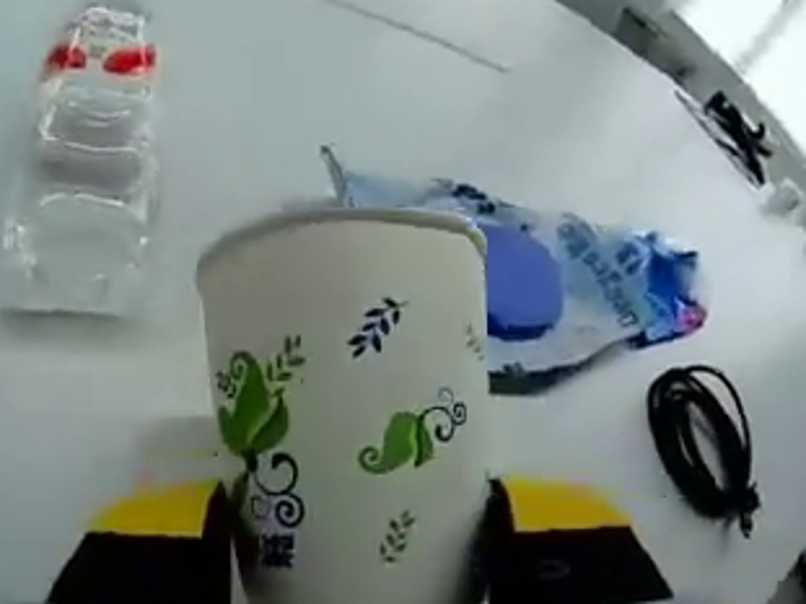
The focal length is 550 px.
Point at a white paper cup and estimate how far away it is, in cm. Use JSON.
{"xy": [345, 314], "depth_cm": 9.5}
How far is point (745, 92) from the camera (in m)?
2.041
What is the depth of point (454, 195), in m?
0.327
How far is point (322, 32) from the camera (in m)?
0.409
